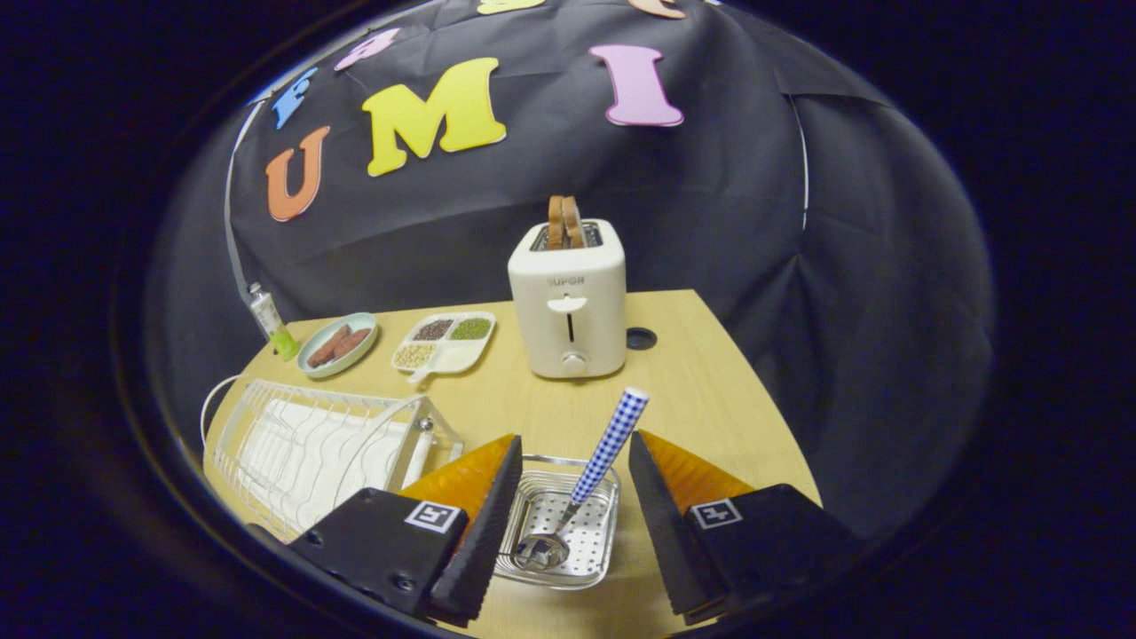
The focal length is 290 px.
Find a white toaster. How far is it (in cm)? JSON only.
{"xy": [570, 280], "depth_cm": 26.0}
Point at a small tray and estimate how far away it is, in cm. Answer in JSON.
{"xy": [455, 353], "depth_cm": 39.0}
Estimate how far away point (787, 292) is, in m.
0.598
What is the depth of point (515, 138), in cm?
42.5
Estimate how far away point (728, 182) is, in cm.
47.0
